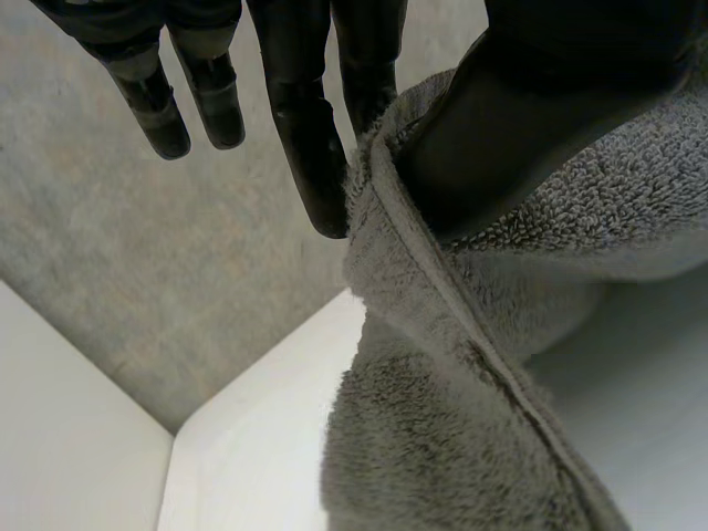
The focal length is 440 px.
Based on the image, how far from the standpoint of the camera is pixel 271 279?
0.715 meters

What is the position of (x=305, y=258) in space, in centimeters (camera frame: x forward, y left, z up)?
(72.5, 8.2, 1.8)

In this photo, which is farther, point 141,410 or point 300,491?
point 141,410

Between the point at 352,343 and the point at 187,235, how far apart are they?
305 millimetres

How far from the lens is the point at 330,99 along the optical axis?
691 mm

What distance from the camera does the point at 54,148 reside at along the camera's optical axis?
595 mm

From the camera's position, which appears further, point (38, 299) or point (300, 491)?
point (38, 299)

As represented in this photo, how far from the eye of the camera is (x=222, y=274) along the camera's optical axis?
2.271 feet

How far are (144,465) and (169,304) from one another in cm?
23.0

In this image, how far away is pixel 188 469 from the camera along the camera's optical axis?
1.889ft

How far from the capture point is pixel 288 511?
0.410 m

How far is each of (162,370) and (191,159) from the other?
1.101 ft

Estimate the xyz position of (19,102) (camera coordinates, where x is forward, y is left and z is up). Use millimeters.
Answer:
(575, 448, 223)

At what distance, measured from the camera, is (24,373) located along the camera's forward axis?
0.516 m

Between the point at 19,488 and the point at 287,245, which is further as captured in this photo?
the point at 287,245

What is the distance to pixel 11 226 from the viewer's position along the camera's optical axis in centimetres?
59.9

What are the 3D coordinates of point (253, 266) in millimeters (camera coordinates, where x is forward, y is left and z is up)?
(703, 164, 5)

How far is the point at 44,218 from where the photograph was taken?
0.608 m

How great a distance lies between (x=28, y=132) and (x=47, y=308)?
0.248 m

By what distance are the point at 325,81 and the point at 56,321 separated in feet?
1.792

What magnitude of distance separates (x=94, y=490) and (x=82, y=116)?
0.482 meters
